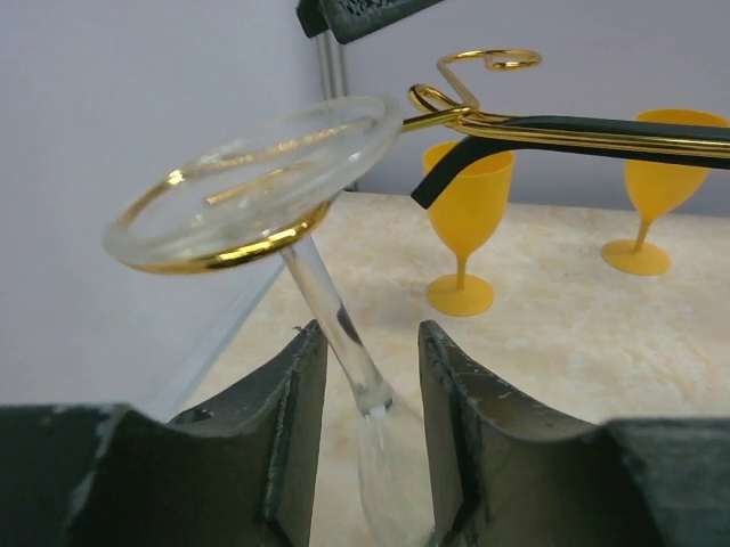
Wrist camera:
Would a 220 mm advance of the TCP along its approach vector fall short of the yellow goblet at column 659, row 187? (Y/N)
Y
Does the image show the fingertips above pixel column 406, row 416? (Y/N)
Y.
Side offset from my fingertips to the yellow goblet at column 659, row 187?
Just about 298 mm right.
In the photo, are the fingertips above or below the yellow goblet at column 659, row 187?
The fingertips appear below the yellow goblet at column 659, row 187 in the photo.
